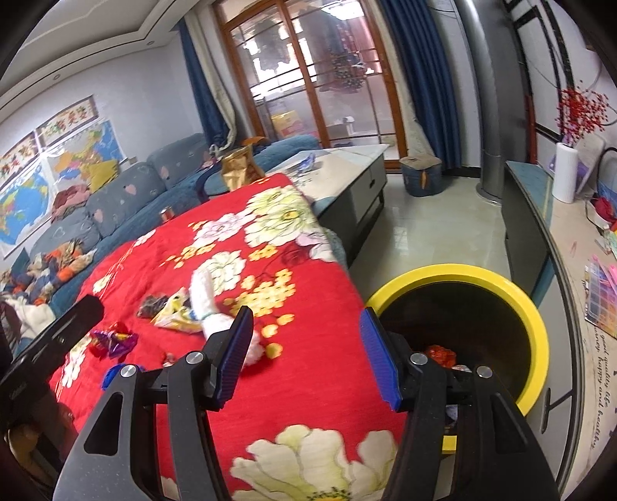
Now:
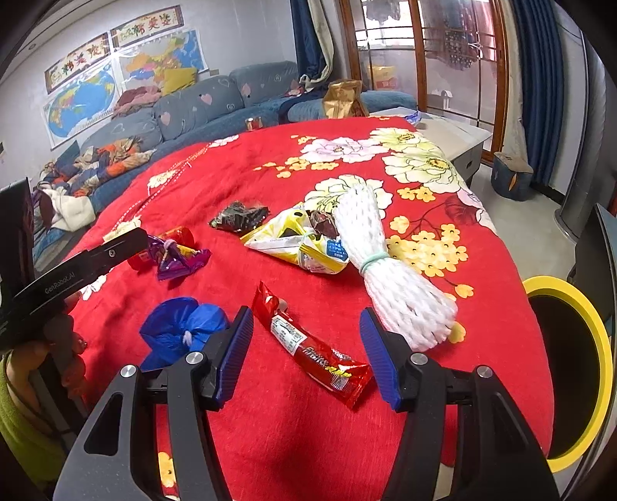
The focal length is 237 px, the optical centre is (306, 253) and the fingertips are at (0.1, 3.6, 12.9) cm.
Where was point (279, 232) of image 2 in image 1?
[171, 311]
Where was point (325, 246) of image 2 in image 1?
[189, 315]
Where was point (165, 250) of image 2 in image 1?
[109, 339]
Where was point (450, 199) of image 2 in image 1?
[289, 246]
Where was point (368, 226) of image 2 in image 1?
[202, 295]
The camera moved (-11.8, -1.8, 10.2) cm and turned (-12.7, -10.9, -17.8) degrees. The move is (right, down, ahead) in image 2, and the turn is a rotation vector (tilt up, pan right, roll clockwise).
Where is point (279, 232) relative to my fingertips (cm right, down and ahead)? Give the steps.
Match in image 1: (171, 311)
Lens distortion: too large to triangulate
Depth by eye: about 23.6 cm
Right of the camera = (x - centre x) * depth / focal length = (279 - 306) * 23.6 / 237 = -2.7 cm
Down from the camera = (y - centre y) * depth / focal length = (232 - 253) * 23.6 / 237 = -2.1 cm
Offset = (right, down, depth) - fingertips = (-2.7, -2.1, 23.6) - (0.1, 3.6, 12.9) = (-2.8, -5.7, 10.7) cm
Would the fingertips close on that exact spot? no
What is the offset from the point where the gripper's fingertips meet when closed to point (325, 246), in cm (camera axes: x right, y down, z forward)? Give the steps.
Match in image 1: (189, 315)
Lens distortion: too large to triangulate
Depth by eye: about 19.2 cm
Right of the camera = (x - centre x) * depth / focal length = (325 - 306) * 19.2 / 237 = 1.5 cm
Down from the camera = (y - centre y) * depth / focal length = (246 - 253) * 19.2 / 237 = -0.6 cm
Offset = (right, down, depth) - fingertips = (1.5, -0.6, 19.2) - (0.1, 3.6, 12.9) = (1.4, -4.2, 6.3) cm
Would the fingertips close on that exact spot? no
